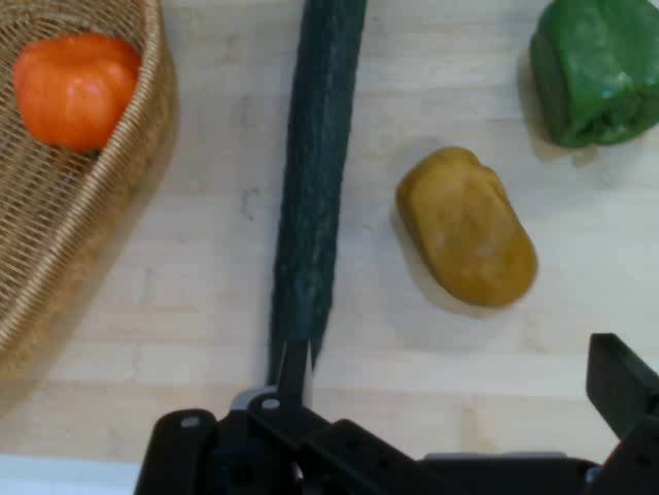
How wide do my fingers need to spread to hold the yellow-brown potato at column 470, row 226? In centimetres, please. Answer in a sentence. To grasp the yellow-brown potato at column 470, row 226, the gripper must open about 5.4 cm.
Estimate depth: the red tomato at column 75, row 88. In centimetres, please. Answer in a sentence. The red tomato at column 75, row 88 has a depth from the camera of 35.7 cm.
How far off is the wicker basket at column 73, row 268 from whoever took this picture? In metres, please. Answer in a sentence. Seen from the camera, the wicker basket at column 73, row 268 lies at a depth of 0.362 m.
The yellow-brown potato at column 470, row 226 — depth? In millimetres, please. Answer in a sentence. The yellow-brown potato at column 470, row 226 sits 330 mm from the camera.
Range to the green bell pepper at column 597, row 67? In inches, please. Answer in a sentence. Along the camera's viewing axis, the green bell pepper at column 597, row 67 is 12.8 in out.
